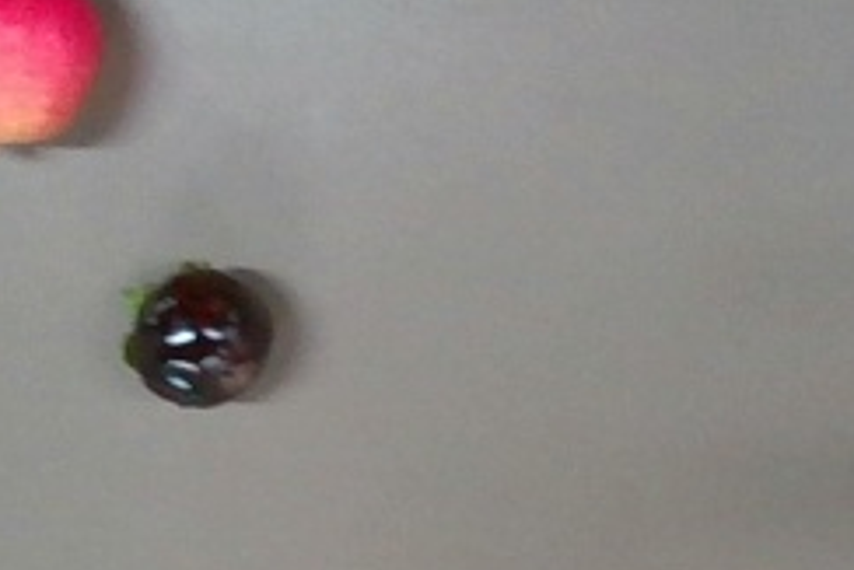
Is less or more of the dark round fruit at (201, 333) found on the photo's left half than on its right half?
more
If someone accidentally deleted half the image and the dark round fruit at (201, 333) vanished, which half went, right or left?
left
